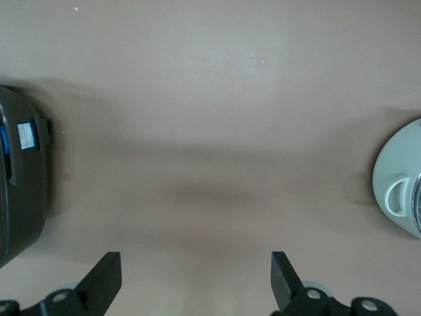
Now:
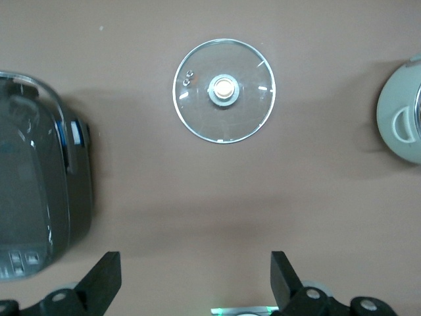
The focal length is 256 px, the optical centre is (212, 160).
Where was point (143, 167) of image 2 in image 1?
[108, 176]
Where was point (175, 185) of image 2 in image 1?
[140, 201]
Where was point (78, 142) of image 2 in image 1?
[31, 145]
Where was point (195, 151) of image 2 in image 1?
[167, 169]
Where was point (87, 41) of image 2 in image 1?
[58, 20]
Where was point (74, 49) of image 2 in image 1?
[41, 27]
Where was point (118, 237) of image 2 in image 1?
[74, 243]
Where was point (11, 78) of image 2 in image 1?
out of view
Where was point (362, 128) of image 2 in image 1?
[355, 177]
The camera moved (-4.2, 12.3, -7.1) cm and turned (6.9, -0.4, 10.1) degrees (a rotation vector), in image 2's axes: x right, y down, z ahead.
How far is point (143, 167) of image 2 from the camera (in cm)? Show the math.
Same point in image 1: (108, 176)
Lens distortion: small
With the camera's turn undone = (108, 176) rotated by (-6.9, 0.4, -10.1) degrees = (115, 225)
Disparity in y = 225 - 167 = 58 px
Pixels from centre = 225 - 160 = 65 px
Depth = (focal length · move down - pixels from centre · move ahead) / disparity = (256 · 12.3 - 65 · (-7.1)) / 58 = (3148.8 - (-461.5)) / 58 = 3610.3 / 58 = 62.2 cm
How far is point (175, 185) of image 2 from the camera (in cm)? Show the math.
Same point in image 1: (140, 201)
Lens distortion: small
With the camera's turn undone = (140, 201) rotated by (-6.9, 0.4, -10.1) degrees = (151, 245)
Disparity in y = 245 - 185 = 60 px
Pixels from centre = 245 - 160 = 85 px
Depth = (focal length · move down - pixels from centre · move ahead) / disparity = (256 · 12.3 - 85 · (-7.1)) / 60 = (3148.8 - (-603.5)) / 60 = 3752.3 / 60 = 62.5 cm
